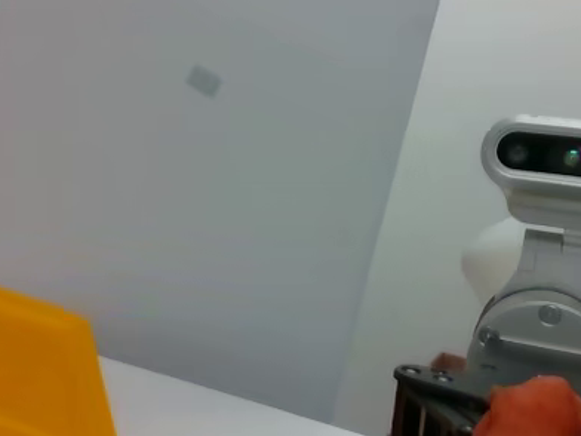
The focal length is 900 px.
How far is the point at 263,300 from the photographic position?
0.875m

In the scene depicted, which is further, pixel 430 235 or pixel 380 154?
pixel 430 235

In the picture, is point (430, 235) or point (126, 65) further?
point (430, 235)

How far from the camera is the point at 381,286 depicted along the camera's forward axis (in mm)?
2826

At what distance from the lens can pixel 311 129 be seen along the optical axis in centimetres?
86.0

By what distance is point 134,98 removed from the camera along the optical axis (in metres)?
0.838

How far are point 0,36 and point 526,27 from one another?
206.7 cm

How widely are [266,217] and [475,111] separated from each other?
1.898 m

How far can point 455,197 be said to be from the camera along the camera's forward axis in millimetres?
2766

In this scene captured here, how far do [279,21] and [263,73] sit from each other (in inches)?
1.98

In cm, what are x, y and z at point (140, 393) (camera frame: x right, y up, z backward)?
(-12.0, -14.0, -71.8)

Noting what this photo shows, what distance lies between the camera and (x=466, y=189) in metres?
2.753

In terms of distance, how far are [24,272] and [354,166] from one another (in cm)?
33.0

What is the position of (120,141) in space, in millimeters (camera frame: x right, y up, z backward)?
(-160, 72, -841)

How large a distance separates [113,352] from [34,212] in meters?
0.154

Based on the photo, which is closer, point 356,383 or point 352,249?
point 352,249

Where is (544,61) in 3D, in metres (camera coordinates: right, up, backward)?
(0.729, 0.451, -2.651)

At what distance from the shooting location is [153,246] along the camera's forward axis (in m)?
0.857

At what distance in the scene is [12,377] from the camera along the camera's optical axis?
17.46 inches

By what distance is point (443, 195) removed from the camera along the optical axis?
2.758 meters

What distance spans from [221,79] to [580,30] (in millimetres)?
2050
